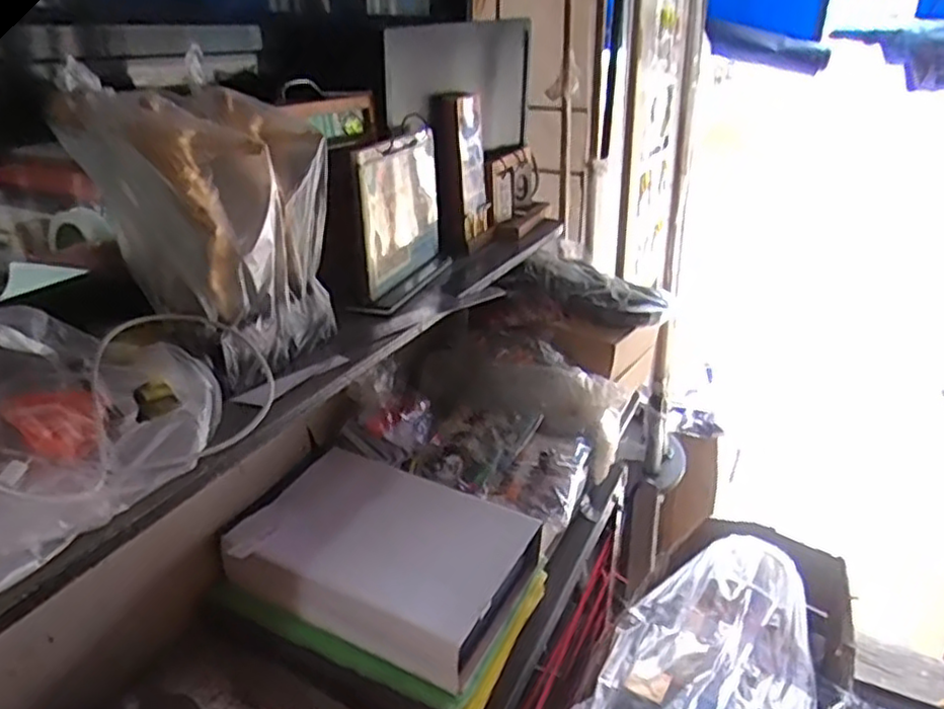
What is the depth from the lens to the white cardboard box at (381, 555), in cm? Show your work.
Edge pixels: (230, 530), (483, 653)
Real size across the line of sight ≈ 31.1 cm
Size in pixels = √((483 − 230)² + (653 − 530)²) = 281 px
Focal length ≈ 710 px
Depth = focal length × real size ÷ size in pixels = 710 × 31.1 ÷ 281 = 78.6 cm
